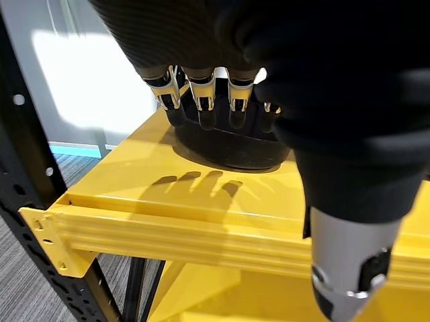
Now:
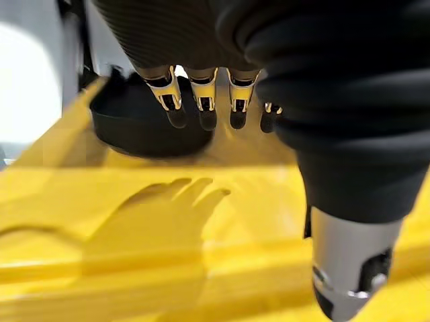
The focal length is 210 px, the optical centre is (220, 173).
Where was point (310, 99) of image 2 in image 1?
on the gripper
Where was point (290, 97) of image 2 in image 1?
on the gripper
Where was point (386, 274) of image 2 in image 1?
on the gripper
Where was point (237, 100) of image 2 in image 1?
on the gripper
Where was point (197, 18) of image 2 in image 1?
on the gripper
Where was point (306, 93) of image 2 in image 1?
on the gripper
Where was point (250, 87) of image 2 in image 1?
on the gripper
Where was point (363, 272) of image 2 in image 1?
on the gripper
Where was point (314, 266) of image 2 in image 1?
on the gripper
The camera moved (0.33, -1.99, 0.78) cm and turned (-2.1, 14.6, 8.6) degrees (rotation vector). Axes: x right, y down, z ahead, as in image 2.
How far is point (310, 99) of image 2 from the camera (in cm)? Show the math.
Same point in image 1: it moves with the camera, so can't triangulate
Depth ≈ 5.1 cm
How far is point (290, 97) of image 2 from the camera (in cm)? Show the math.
Same point in image 1: it moves with the camera, so can't triangulate
Depth ≈ 5.4 cm
